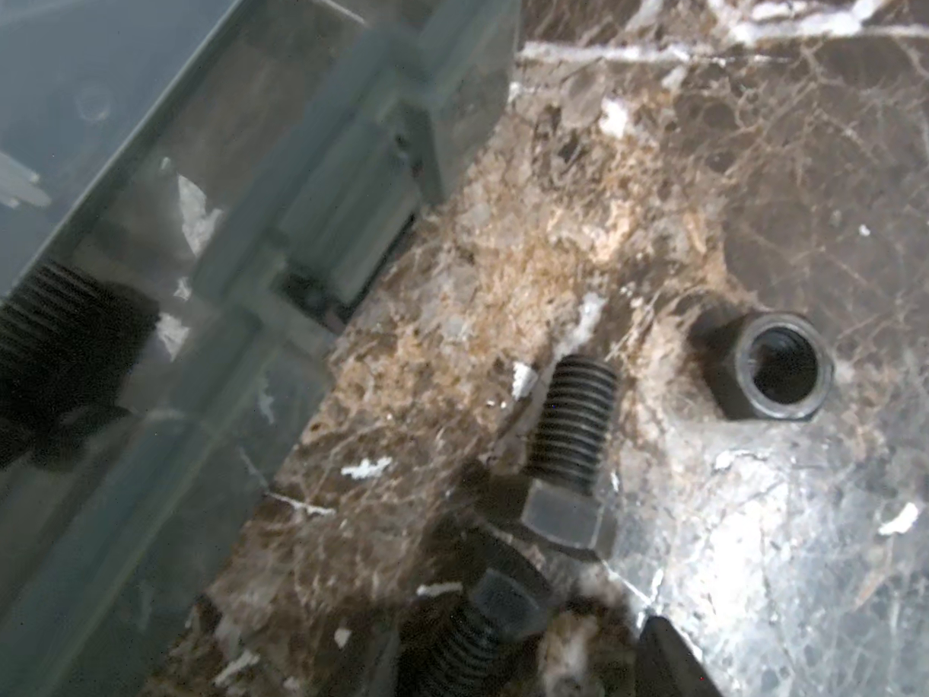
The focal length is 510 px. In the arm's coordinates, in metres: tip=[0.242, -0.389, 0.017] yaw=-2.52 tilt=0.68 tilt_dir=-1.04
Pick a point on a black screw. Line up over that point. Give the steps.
Black screw: pixel (473, 650)
Spot straight below the gripper: (516, 643)
Error right in the image ≈ -0.008 m
Error up in the image ≈ 0.001 m
Image right, in the arm's axes = (cos(yaw), sin(yaw)) = (cos(-2.52), sin(-2.52)) = (-0.813, -0.582)
Image up, in the arm's axes = (-sin(yaw), cos(yaw)) = (0.582, -0.813)
Move = error right × image right + error up × image up = -0.008 × (-0.813, -0.582) + 0.001 × (0.582, -0.813) = (0.007, 0.004) m
New position = tip + move = (0.242, -0.389) + (0.007, 0.004) = (0.249, -0.385) m
Distance to move = √(0.007² + 0.004²) = 0.008 m
Lined up before moving (within 0.02 m)? 0.008 < 0.02, so yes
